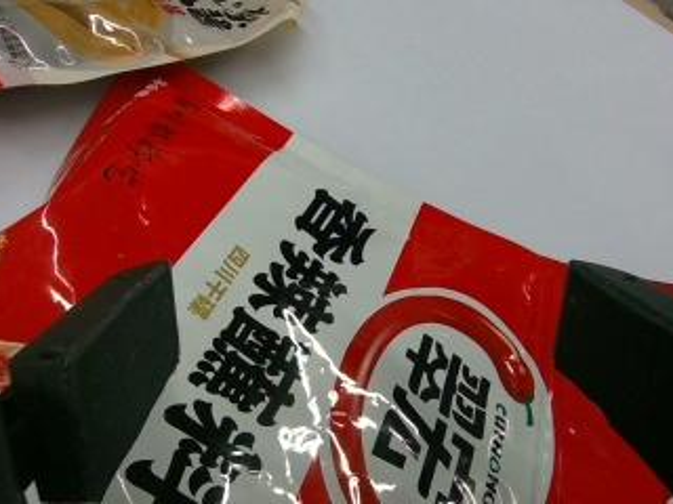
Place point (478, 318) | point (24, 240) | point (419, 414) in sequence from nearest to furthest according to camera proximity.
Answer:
1. point (24, 240)
2. point (419, 414)
3. point (478, 318)

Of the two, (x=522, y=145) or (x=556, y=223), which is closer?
(x=556, y=223)

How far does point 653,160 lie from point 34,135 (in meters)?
0.286

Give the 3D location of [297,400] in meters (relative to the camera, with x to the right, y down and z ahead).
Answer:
(-0.010, 0.040, 0.122)

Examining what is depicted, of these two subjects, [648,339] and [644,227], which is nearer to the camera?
[648,339]

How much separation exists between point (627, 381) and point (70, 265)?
4.71 inches

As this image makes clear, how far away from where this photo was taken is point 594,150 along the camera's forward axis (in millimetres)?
234

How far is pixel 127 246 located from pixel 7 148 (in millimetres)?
71

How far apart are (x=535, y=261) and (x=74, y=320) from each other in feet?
0.515

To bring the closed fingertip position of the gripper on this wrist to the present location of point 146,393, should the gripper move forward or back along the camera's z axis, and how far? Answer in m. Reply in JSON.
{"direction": "back", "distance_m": 0.033}

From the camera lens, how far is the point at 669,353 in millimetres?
70

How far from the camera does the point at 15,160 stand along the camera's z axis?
0.148 meters

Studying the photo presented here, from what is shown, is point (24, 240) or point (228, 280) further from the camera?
point (228, 280)

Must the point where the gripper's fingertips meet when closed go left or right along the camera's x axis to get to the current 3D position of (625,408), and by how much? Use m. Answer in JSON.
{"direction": "right", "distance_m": 0.043}

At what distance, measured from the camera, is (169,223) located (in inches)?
5.06

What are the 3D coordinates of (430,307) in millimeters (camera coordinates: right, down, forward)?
(31, 18, 151)

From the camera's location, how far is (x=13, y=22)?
14.3 centimetres

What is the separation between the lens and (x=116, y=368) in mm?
69

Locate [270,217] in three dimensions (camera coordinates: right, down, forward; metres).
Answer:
(-0.021, -0.011, 0.148)

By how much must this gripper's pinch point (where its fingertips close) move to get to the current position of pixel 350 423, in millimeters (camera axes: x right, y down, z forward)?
(-3, 39, 10)

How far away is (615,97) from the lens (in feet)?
0.880

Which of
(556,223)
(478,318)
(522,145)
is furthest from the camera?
(522,145)

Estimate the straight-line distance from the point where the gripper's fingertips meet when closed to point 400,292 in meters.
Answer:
0.043

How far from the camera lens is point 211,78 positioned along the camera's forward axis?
7.48 inches

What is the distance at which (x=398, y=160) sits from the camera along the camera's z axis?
0.634 ft

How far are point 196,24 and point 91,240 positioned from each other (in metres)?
0.104

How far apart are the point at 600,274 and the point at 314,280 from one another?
8.1 cm
